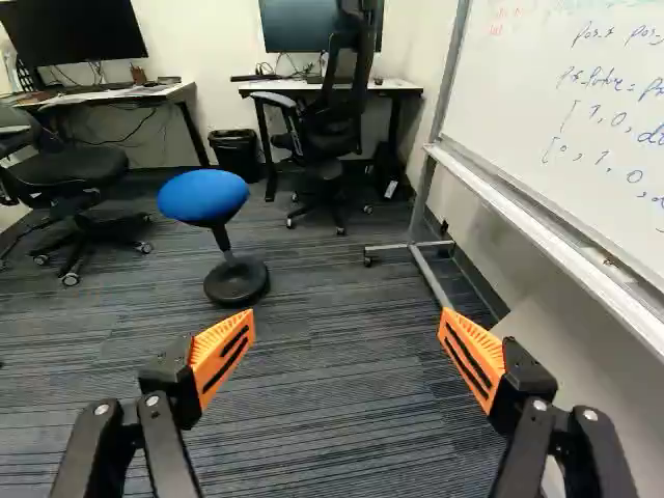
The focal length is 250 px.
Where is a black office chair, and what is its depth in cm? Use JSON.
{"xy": [337, 99], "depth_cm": 127.0}
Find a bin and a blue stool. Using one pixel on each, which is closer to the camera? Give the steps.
Bin: at (236, 156), depth ≈ 207.7 cm
Blue stool: at (202, 196), depth ≈ 87.3 cm
Comparison: 87.3 < 207.7
Closer to the camera: blue stool
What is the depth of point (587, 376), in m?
0.647
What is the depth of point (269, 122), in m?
2.134
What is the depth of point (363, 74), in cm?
121.5
